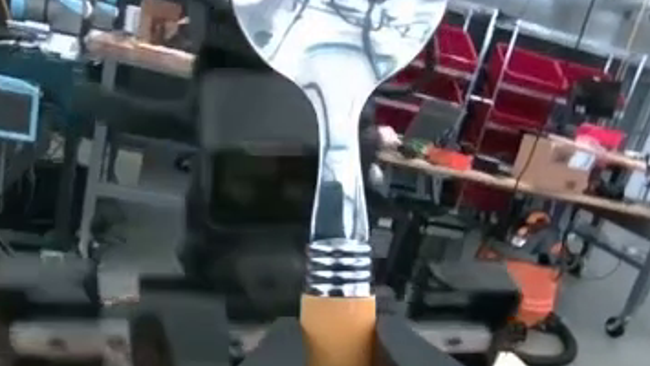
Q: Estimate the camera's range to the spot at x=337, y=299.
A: 9.9cm
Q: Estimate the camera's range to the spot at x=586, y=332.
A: 331.0cm
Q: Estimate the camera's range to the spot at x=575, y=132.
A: 413.0cm
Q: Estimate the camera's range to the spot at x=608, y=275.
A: 430.2cm
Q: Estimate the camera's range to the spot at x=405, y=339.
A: 9.3cm
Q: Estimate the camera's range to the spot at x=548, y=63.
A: 425.1cm
